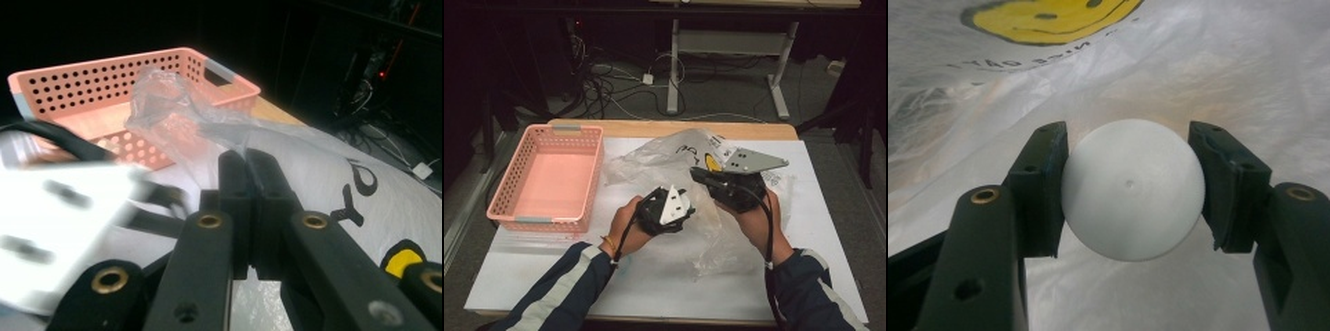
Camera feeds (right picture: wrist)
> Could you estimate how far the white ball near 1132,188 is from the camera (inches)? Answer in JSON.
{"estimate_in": 3.6}
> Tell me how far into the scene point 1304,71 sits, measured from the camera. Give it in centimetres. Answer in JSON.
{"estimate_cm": 19.1}
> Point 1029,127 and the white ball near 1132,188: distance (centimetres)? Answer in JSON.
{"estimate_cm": 20.1}
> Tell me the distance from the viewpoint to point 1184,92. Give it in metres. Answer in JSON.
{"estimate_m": 0.225}
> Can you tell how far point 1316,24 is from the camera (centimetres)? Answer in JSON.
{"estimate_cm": 20.7}
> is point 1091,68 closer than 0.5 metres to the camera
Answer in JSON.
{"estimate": true}
